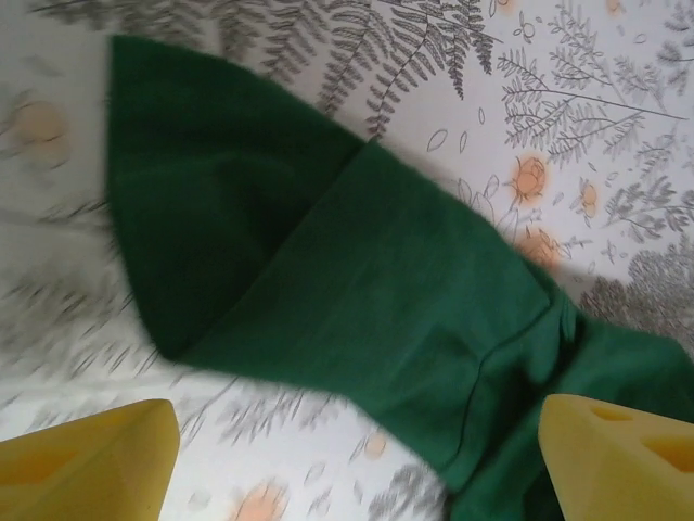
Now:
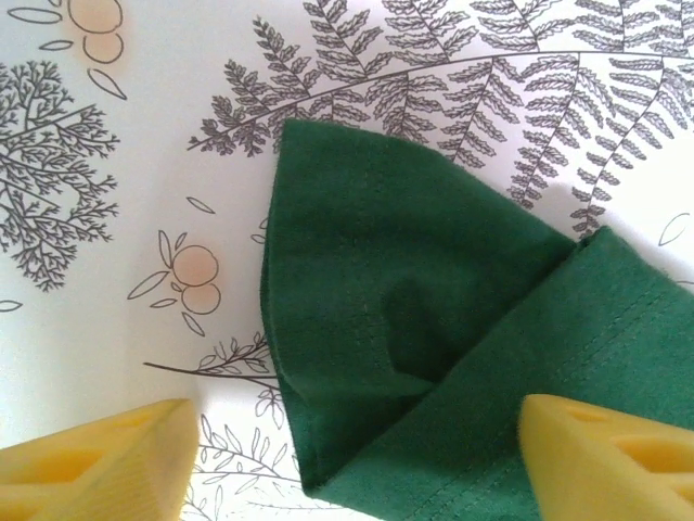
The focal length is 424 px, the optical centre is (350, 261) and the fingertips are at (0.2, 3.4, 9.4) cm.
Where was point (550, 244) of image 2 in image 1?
[347, 144]
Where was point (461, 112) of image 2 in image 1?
[282, 26]
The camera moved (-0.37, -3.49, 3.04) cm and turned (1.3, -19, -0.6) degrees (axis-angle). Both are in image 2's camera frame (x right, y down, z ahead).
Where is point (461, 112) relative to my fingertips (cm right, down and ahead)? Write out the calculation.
Match in image 1: (282, 26)
Lens distortion: small
With the camera's turn undone = (282, 26) rotated by (-1.3, 19, 0.6) degrees = (426, 38)
Parallax in y = 38 - 112 = -74 px
Pixels from centre = 38 - 261 = -223 px
Depth = (focal length * move down - pixels from centre * move ahead) / parallax = (424 * (-3.49) - (-223) * 3.04) / (-74) = (-1479.76 - (-677.92)) / (-74) = -801.84 / (-74) = 10.8 cm
Right of the camera = (x - centre x) * depth / focal length = (461 - 350) * 10.8 / 424 = 2.8 cm
Down from the camera = (y - centre y) * depth / focal length = (112 - 261) * 10.8 / 424 = -3.8 cm
From the fingertips = (right, down, depth) - fingertips = (2.8, -3.8, 10.8) - (0.2, 3.4, 9.4) = (2.6, -7.2, 1.4) cm
Between the fingers? no
